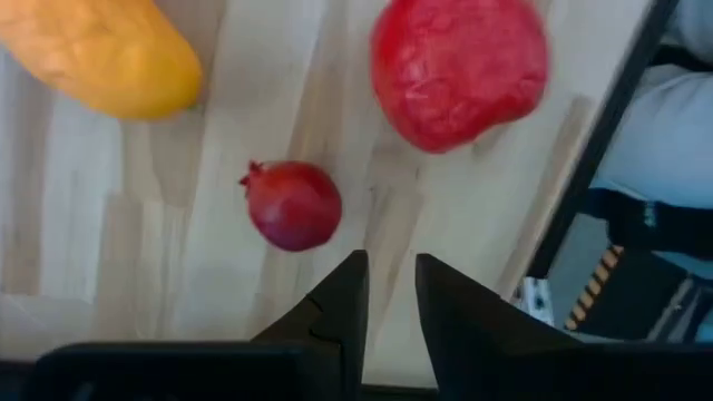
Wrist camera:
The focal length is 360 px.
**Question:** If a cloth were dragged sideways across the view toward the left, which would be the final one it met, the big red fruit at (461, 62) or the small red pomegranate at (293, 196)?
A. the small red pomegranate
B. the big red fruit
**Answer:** A.

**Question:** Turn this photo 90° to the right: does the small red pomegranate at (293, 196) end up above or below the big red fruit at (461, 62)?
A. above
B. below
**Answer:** A.

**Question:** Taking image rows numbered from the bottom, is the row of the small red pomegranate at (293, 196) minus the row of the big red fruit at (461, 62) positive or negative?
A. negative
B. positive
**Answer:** A.

